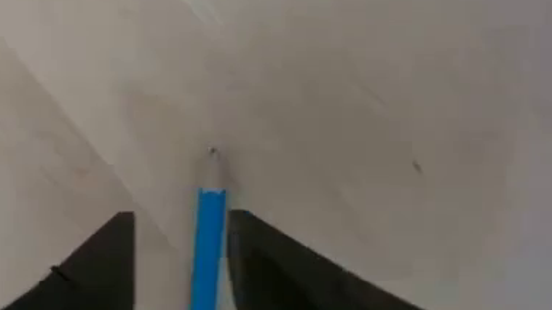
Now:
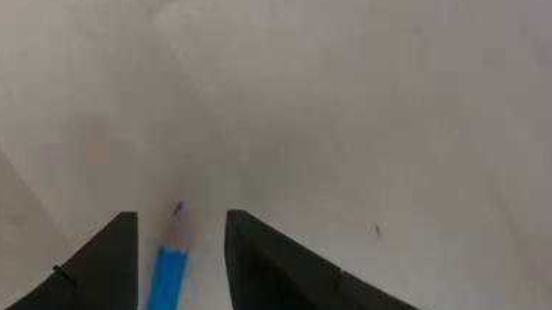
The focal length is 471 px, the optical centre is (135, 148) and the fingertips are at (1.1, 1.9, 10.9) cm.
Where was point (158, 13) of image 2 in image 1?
out of view
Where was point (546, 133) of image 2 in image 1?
out of view
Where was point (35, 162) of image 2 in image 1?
[94, 124]
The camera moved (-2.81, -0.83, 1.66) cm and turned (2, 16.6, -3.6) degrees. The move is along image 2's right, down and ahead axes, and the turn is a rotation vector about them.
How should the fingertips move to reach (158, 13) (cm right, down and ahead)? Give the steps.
Same point in image 1: out of view, so can't triangulate
Estimated depth ≈ 11.1 cm
Right of the camera = (x - centre x) * depth / focal length = (158 - 135) * 11.1 / 471 = 0.5 cm
Down from the camera = (y - centre y) * depth / focal length = (13 - 148) * 11.1 / 471 = -3.2 cm
Offset = (right, down, depth) - fingertips = (0.5, -3.2, 11.1) - (1.1, 1.9, 10.9) = (-0.6, -5.1, 0.2) cm
Would the fingertips close on that exact spot? no
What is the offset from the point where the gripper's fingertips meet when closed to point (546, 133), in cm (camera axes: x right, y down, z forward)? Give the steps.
Same point in image 1: out of view, so can't triangulate
Estimated depth ≈ 11.4 cm
Right of the camera ≈ 10.1 cm
Down from the camera ≈ -0.4 cm
Offset = (right, down, depth) - fingertips = (10.1, -0.4, 11.4) - (1.1, 1.9, 10.9) = (9.0, -2.3, 0.5) cm
Would the fingertips close on that exact spot? no
